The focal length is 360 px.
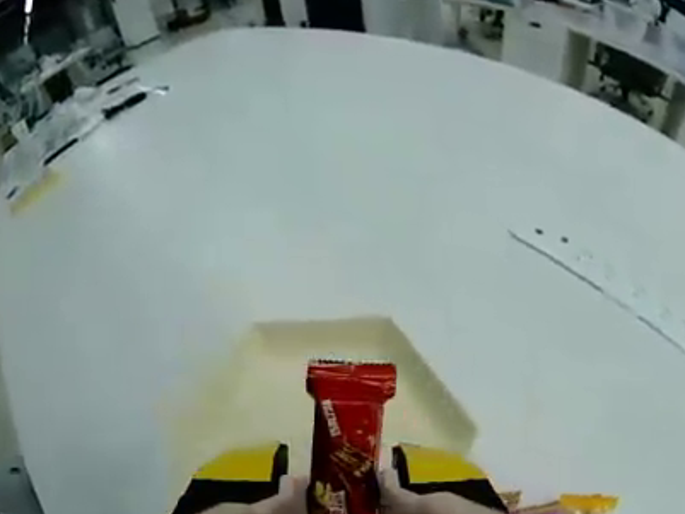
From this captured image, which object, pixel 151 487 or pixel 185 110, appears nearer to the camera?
pixel 151 487

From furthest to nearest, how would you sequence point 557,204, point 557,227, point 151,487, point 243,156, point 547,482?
1. point 243,156
2. point 557,204
3. point 557,227
4. point 151,487
5. point 547,482

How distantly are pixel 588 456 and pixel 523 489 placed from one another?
66mm

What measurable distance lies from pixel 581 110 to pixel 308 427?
77.4 cm

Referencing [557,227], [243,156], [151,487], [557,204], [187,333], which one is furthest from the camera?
[243,156]

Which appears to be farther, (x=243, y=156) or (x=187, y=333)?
(x=243, y=156)

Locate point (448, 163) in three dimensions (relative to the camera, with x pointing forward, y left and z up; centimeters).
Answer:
(47.1, -14.4, 13.0)

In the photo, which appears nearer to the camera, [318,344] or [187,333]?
[318,344]

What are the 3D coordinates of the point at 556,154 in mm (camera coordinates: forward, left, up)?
(480, -331, 167)

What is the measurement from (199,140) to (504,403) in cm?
60.7

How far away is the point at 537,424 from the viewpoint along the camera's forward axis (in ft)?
0.775

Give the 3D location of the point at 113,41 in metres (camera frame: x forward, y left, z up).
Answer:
(4.309, 3.710, 3.680)

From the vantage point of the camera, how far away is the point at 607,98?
2256 mm

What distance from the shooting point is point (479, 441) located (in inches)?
9.25

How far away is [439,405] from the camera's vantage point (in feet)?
0.786

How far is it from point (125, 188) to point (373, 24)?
99.17 inches

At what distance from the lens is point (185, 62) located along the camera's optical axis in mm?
1065

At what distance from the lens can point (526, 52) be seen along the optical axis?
1671 mm

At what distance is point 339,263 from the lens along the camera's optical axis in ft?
1.196

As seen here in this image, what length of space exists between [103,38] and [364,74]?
20.160 feet

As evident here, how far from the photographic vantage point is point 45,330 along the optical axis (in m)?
0.340

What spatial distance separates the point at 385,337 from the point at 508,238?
19.5 centimetres

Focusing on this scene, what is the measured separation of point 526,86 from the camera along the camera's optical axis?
66.8 centimetres
